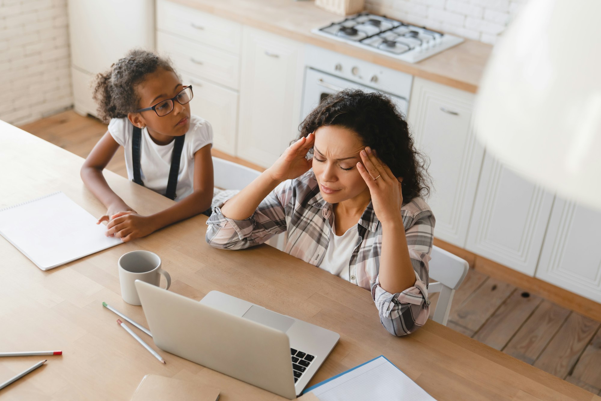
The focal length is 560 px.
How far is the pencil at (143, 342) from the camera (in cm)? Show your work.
Edge pixels: (117, 319), (165, 363)
Real span parallel to the image plane ≈ 13.6 cm
Apparent span = √((165 - 117)² + (363 - 319)²) = 65 px
Depth = focal length · real span / apparent span = 560 · 13.6 / 65 = 117.2 cm
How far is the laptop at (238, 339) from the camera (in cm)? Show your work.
Edge pixels: (135, 284), (330, 352)
Real span parallel to the image plane ≈ 39.6 cm
Apparent span = √((330 - 135)² + (352 - 284)²) = 207 px
Depth = focal length · real span / apparent span = 560 · 39.6 / 207 = 107.1 cm
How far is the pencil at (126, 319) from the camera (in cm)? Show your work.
Edge pixels: (102, 302), (152, 335)
Real span parallel to the image plane ≈ 13.1 cm
Apparent span = √((152 - 102)² + (335 - 302)²) = 60 px
Depth = focal length · real span / apparent span = 560 · 13.1 / 60 = 122.3 cm
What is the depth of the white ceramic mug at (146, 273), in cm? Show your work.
Edge pixels: (140, 250), (140, 305)
Real span parallel to the image plane ≈ 12.7 cm
Apparent span = 305 - 250 = 55 px
Depth = focal length · real span / apparent span = 560 · 12.7 / 55 = 129.3 cm
